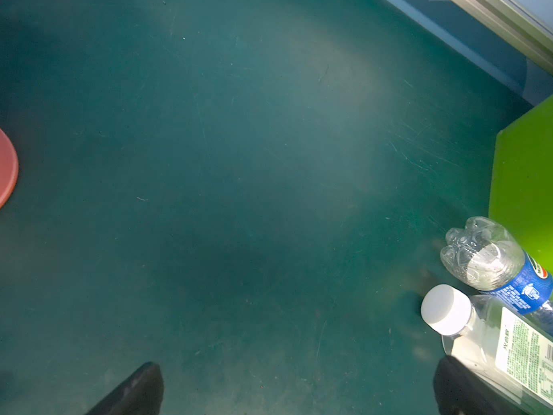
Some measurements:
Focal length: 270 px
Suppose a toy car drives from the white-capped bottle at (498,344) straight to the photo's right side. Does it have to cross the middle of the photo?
No.

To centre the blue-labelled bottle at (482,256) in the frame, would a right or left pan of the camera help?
Right.

